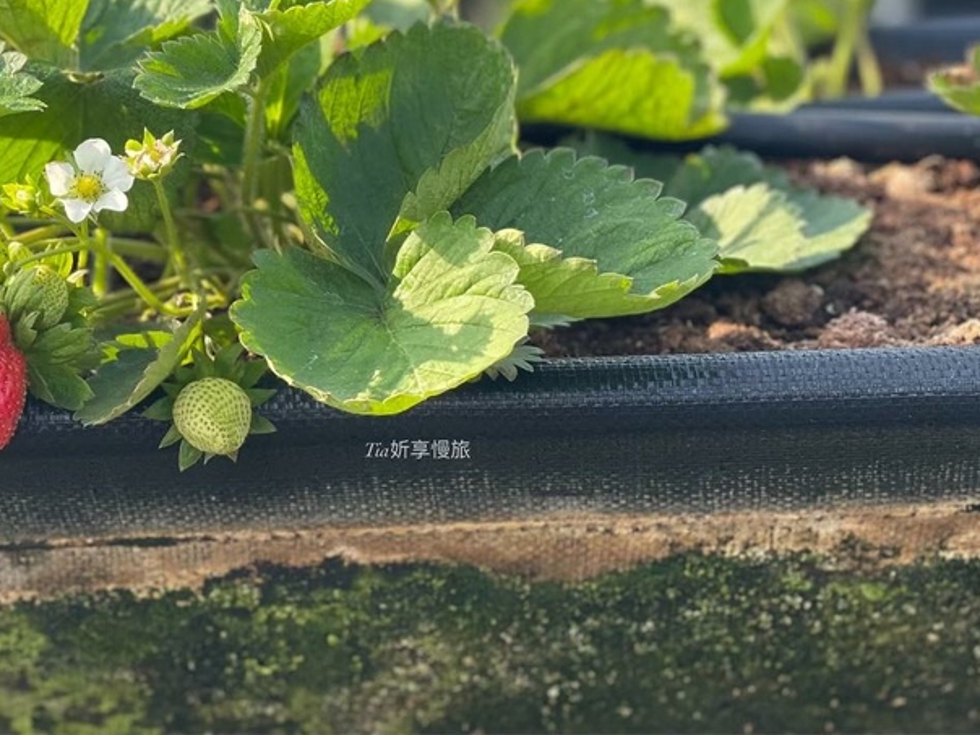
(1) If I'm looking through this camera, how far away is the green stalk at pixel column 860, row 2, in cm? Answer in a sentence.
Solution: The green stalk at pixel column 860, row 2 is at a depth of 107.9 cm.
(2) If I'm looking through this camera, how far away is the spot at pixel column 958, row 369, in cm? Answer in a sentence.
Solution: The spot at pixel column 958, row 369 is at a depth of 82.9 cm.
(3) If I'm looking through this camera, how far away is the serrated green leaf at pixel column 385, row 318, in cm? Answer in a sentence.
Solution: The serrated green leaf at pixel column 385, row 318 is at a depth of 82.7 cm.
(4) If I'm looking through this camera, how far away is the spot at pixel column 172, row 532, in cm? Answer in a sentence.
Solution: The spot at pixel column 172, row 532 is at a depth of 84.1 cm.
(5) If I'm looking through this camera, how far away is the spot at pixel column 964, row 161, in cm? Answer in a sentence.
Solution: The spot at pixel column 964, row 161 is at a depth of 101.4 cm.
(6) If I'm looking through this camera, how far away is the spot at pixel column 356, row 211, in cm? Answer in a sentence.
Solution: The spot at pixel column 356, row 211 is at a depth of 86.1 cm.
